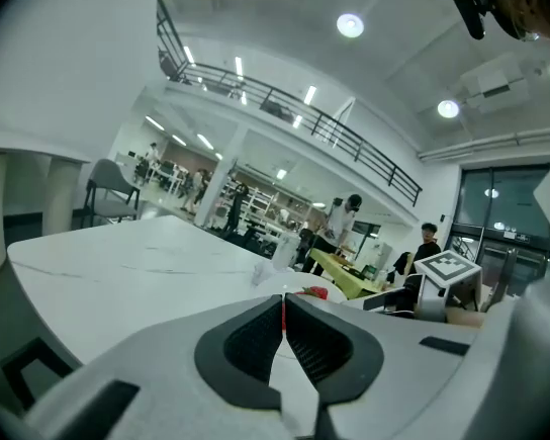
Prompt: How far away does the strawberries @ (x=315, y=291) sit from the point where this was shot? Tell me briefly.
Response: The depth is 0.21 m.

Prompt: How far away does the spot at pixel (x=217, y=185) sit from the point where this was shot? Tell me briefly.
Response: The depth is 2.87 m.

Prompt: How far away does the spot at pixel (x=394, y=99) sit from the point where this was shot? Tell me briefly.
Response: The depth is 3.11 m.

